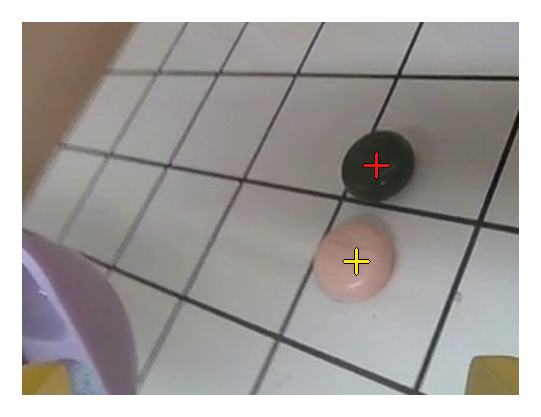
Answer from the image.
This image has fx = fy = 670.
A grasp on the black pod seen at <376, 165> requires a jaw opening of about 4.8 cm.
